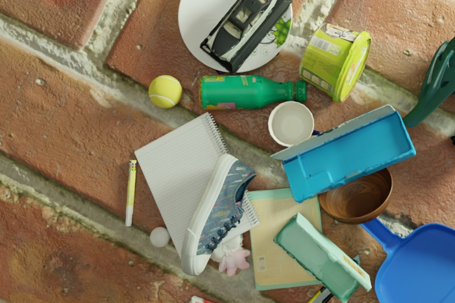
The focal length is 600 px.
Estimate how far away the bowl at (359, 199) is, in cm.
115.2
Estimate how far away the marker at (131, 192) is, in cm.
119.7
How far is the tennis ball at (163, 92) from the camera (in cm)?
118.2
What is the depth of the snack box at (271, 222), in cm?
117.2
